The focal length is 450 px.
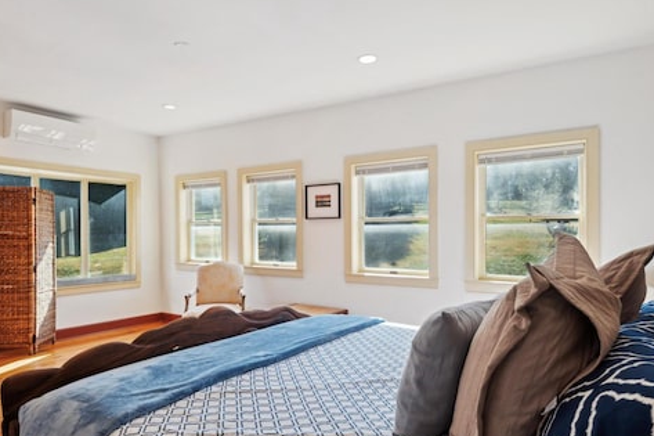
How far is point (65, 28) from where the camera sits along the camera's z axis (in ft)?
9.56

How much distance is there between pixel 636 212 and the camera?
133 inches

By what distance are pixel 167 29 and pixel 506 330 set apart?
2828 millimetres

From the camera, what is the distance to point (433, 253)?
4094 millimetres

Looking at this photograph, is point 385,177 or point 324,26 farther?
point 385,177

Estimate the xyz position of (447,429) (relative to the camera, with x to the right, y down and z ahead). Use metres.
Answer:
(0.34, 0.60, 1.26)

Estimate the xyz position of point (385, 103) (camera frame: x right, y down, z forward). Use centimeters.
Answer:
(55, -109, 441)

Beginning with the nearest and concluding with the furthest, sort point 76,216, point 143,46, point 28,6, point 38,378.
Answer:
point 38,378, point 28,6, point 143,46, point 76,216

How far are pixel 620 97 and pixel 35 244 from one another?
17.4ft

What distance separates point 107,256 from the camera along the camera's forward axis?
557 centimetres

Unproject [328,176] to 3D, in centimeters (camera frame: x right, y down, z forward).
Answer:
(1, -43, 472)

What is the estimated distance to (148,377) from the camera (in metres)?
1.61

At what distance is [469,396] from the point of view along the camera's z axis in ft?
3.61

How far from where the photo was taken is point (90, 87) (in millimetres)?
4060

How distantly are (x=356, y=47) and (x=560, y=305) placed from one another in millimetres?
2712

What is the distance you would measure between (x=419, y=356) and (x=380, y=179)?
3.39m

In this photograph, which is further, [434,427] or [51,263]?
[51,263]

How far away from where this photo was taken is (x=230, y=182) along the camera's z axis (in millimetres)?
5458

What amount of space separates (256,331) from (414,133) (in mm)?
2573

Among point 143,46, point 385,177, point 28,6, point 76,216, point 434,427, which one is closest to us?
point 434,427

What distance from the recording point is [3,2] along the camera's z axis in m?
2.58

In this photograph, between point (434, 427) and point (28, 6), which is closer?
point (434, 427)

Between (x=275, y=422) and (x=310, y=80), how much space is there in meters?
3.21
